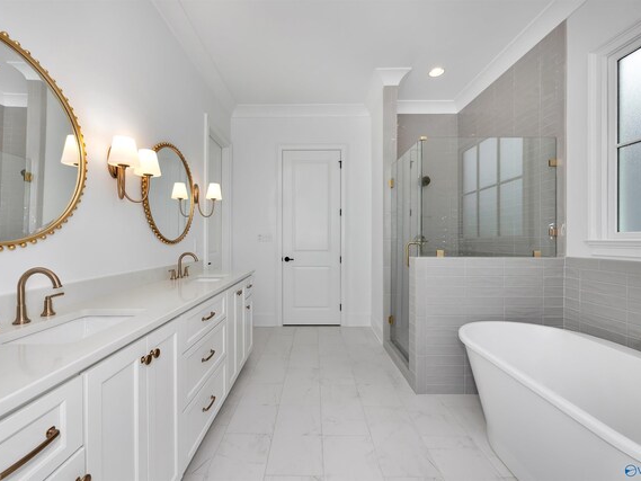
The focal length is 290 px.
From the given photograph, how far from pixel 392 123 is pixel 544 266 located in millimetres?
1867

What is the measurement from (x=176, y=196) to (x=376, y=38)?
211 centimetres

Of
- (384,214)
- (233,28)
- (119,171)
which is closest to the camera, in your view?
(119,171)

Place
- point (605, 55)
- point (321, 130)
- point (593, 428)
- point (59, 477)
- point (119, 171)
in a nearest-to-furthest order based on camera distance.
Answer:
point (59, 477) → point (593, 428) → point (119, 171) → point (605, 55) → point (321, 130)

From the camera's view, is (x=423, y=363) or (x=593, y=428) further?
(x=423, y=363)

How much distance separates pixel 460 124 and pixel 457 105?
0.23 metres

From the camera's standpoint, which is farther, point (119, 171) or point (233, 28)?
point (233, 28)

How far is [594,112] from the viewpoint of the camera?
76.2 inches

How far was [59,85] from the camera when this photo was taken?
1221 mm

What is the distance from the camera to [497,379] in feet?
4.71

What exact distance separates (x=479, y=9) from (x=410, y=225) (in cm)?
165

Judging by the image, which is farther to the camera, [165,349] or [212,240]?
[212,240]

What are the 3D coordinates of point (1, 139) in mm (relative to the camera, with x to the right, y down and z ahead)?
(-1138, -362, 986)

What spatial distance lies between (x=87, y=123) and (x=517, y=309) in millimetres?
2914

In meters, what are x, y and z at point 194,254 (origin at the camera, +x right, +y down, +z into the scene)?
(-1.15, 0.12, 2.57)

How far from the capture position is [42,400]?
0.61 meters

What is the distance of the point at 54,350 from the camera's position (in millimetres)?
747

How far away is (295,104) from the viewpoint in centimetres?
360

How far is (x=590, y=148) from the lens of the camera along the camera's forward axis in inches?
76.8

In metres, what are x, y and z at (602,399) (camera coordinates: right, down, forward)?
(1.44, 0.81, 1.54)

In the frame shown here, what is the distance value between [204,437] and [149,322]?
1.02 m

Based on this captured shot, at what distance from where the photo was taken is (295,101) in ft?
11.6

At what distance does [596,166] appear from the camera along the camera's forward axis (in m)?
1.93
